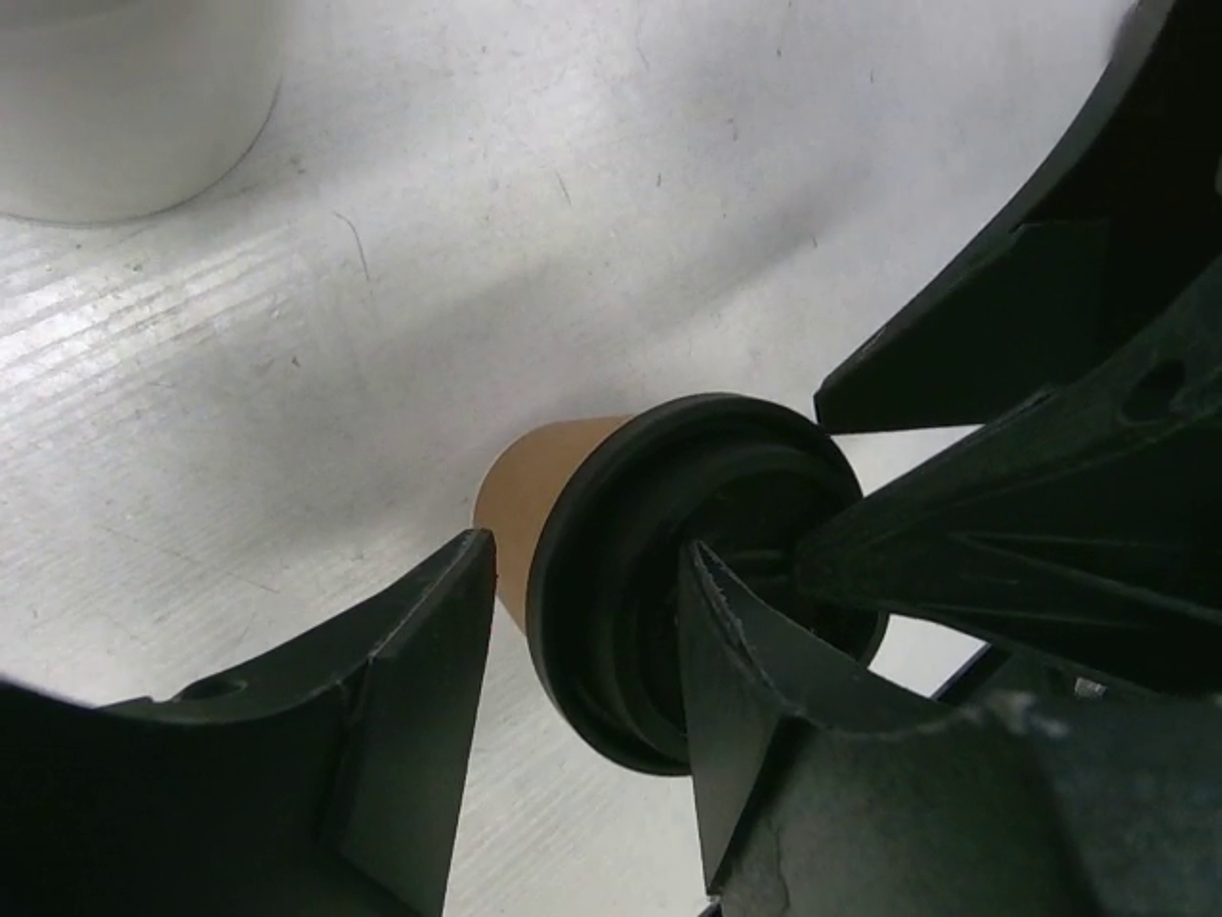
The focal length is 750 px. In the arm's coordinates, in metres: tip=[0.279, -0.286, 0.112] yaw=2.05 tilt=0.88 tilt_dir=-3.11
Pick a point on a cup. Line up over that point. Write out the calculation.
Cup: at (535, 488)
Going straight down, the gripper lands at: (576, 550)
Gap right in the image ≈ 0.008 m (measured parallel to the ground, though from here the point appears left of the landing spot)
Gap up in the image ≈ 0.006 m
Image right, in the arm's axes = (cos(yaw), sin(yaw)) = (cos(2.05), sin(2.05)) = (-0.461, 0.887)
Image up, in the arm's axes = (-sin(yaw), cos(yaw)) = (-0.887, -0.461)
Move = gap right × image right + gap up × image up = 0.008 × (-0.461, 0.887) + 0.006 × (-0.887, -0.461) = (-0.009, 0.004) m
New position = tip + move = (0.279, -0.286) + (-0.009, 0.004) = (0.270, -0.282) m
Distance to move = √((-0.009)² + 0.004²) = 0.010 m
Lined up before moving (within 0.02 m)? 0.010 < 0.02, so yes
